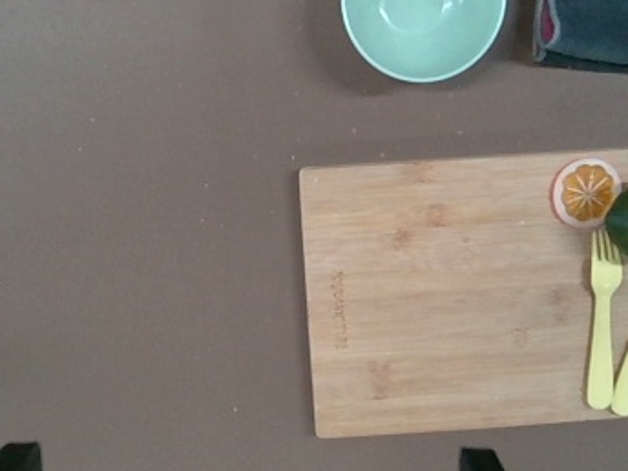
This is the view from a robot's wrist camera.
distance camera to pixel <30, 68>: 0.56 metres.
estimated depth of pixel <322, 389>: 0.62 metres.
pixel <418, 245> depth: 0.59 metres.
